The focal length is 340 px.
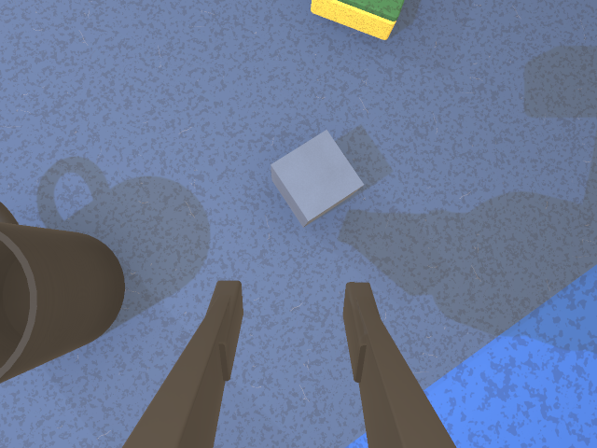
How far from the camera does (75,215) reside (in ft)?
0.774

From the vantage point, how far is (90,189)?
0.238 metres

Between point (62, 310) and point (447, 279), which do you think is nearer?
point (62, 310)

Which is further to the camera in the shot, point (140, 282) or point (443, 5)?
point (443, 5)

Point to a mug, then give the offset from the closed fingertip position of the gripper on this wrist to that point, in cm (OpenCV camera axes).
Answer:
[60,293], offset (-11.4, 0.2, 1.9)

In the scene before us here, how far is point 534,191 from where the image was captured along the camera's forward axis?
0.847 ft

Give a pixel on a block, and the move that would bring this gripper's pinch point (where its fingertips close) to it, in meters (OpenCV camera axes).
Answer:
(314, 178), offset (0.012, -0.060, 0.061)

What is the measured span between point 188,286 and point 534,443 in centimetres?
27.1

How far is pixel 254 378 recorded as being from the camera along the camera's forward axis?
232 millimetres

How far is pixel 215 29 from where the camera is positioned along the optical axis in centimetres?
25.6

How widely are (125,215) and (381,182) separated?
187mm

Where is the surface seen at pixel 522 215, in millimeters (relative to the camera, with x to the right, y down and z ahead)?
(171, -7, 256)

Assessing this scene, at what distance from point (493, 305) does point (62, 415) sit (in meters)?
0.309

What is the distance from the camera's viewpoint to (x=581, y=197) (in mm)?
260

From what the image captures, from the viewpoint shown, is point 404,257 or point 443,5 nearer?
point 404,257

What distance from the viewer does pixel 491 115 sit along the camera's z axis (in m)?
0.262

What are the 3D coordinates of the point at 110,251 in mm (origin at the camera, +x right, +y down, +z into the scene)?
(-130, 19, 232)

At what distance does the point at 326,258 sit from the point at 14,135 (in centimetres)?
23.9

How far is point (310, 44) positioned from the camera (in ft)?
0.851
